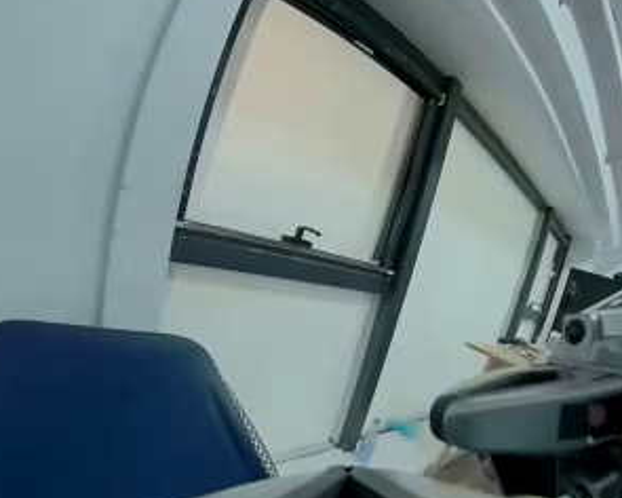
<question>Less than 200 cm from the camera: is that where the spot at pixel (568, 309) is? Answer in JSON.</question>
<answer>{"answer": true}</answer>
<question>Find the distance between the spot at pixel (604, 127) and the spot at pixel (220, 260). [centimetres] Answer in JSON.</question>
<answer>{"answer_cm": 198.7}</answer>
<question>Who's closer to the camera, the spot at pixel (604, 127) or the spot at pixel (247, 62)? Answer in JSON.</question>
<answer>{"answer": "spot at pixel (247, 62)"}</answer>
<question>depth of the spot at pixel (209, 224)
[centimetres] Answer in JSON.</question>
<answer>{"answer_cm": 90.4}</answer>
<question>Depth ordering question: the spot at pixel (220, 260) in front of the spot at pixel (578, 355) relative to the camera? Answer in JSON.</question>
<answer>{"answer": false}</answer>
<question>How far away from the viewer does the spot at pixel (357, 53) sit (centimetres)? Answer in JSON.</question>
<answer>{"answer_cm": 106.0}</answer>
